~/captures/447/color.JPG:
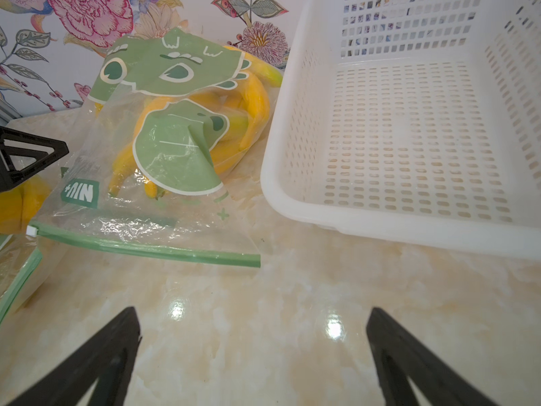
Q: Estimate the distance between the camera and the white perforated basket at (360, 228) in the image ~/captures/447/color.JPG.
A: Around 15.4 cm.
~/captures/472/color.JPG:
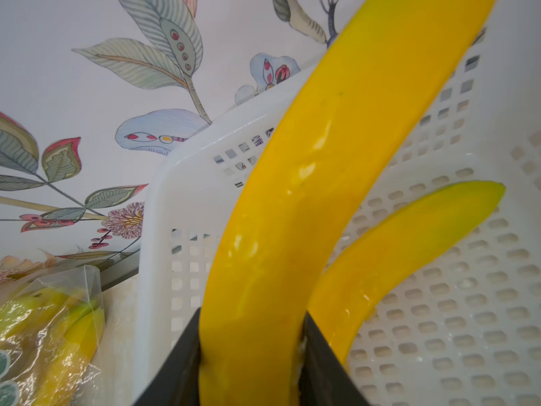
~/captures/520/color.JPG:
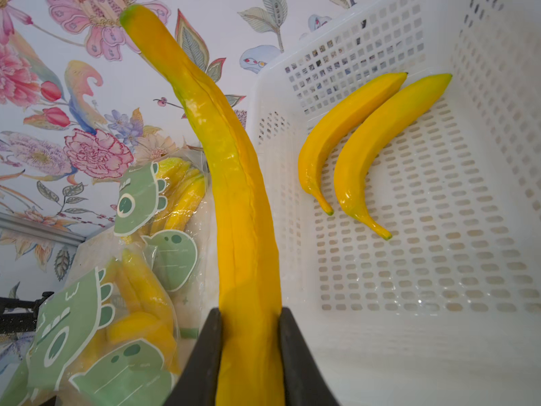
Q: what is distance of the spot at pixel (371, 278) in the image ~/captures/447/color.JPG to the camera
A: Around 23.2 cm.
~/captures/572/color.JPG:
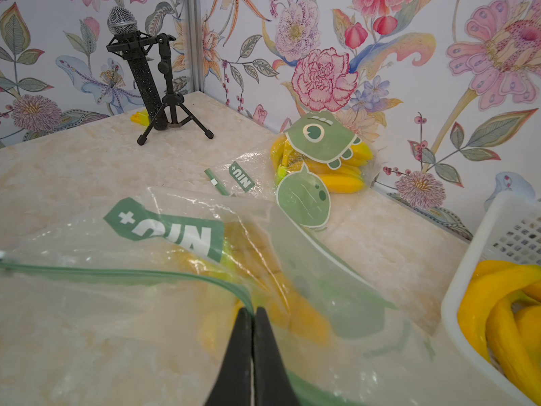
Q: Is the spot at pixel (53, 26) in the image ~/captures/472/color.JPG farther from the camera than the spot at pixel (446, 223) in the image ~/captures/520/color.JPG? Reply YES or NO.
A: NO.
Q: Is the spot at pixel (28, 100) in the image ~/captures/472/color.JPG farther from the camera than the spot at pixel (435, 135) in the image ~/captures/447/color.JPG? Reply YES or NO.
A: NO.
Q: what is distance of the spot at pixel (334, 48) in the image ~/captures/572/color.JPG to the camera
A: Around 48.3 cm.
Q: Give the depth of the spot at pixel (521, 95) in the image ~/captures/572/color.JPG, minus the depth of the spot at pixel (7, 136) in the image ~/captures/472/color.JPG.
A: 23.1 cm.
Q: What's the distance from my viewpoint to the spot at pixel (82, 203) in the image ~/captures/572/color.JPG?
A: Around 38.3 cm.
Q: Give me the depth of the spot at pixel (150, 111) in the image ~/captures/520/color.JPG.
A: Around 39.1 cm.
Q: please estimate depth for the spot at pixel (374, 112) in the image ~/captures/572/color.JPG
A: Around 49.3 cm.
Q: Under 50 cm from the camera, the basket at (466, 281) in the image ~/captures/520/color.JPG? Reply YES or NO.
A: YES.
